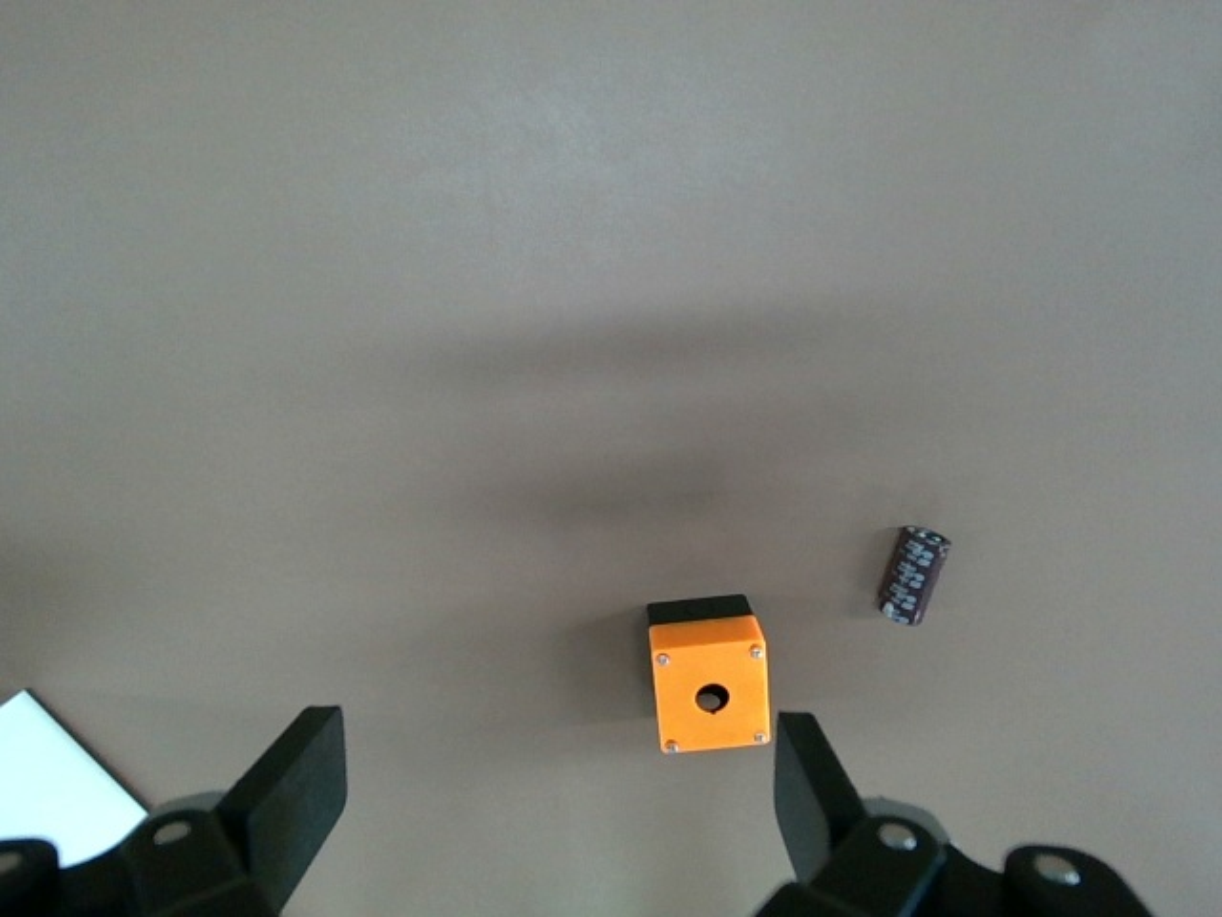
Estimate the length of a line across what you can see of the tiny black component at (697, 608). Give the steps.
Real size ≈ 6.8 cm
Edge pixels: (648, 614), (746, 604)
Apparent size = sqrt((746 - 648)^2 + (614 - 604)^2) = 99 px
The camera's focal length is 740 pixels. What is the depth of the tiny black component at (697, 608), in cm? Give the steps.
Depth = focal length * real size / apparent size = 740 * 6.8 / 99 = 50.8 cm
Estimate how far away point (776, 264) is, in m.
0.453
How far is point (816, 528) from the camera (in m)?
0.505
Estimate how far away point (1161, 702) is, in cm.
55.0
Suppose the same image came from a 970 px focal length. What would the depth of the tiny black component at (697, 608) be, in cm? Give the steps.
Depth = focal length * real size / apparent size = 970 * 6.8 / 99 = 66.6 cm
